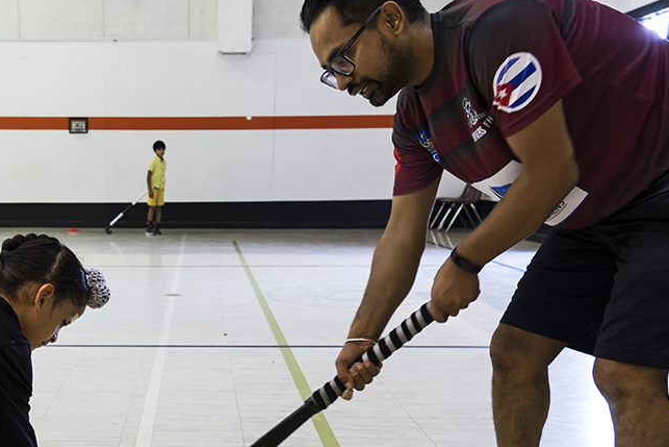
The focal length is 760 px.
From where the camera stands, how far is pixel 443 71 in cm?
207

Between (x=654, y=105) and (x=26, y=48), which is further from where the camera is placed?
(x=26, y=48)

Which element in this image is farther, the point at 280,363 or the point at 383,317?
the point at 280,363

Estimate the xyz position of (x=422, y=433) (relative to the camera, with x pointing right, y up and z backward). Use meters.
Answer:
(0.40, -0.99, -3.63)

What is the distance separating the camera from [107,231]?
1415 cm

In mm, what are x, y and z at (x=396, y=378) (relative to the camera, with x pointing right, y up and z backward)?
(348, -928, -4607)

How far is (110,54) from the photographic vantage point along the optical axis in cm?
1432

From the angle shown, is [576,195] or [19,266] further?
[576,195]

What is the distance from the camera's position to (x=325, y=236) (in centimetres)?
1440

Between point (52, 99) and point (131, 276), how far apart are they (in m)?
7.17

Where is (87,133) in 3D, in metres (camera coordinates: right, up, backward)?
(-4.76, 1.75, -14.38)

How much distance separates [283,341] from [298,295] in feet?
6.99

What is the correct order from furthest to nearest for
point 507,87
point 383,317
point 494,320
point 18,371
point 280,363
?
point 494,320 > point 280,363 > point 383,317 > point 507,87 > point 18,371

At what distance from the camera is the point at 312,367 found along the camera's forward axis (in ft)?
15.5

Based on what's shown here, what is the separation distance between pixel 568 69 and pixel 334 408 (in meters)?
2.44

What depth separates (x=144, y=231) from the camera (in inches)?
559

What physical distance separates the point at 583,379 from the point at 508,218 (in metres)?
3.03

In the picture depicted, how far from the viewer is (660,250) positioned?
6.87 feet

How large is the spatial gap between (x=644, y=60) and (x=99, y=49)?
1349 cm

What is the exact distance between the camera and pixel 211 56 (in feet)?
48.2

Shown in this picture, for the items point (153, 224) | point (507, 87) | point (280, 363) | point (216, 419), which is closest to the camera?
point (507, 87)

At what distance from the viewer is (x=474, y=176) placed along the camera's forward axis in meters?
2.26

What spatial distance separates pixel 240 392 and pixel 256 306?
2720mm
